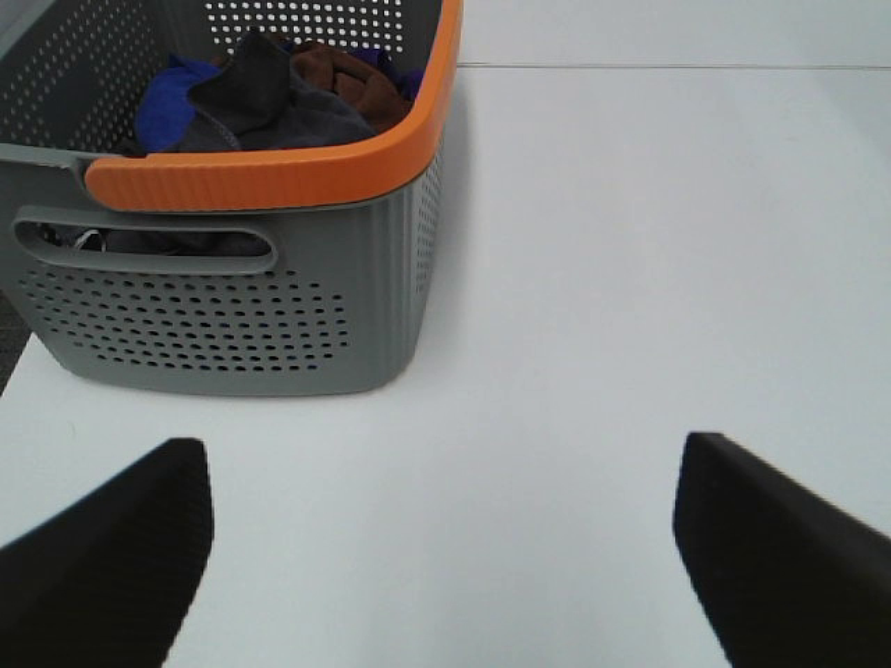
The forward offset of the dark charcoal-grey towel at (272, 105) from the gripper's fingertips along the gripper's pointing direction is 38.8 cm.
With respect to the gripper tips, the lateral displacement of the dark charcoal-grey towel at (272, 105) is 11.1 cm left.
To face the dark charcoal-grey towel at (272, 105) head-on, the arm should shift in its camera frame up.
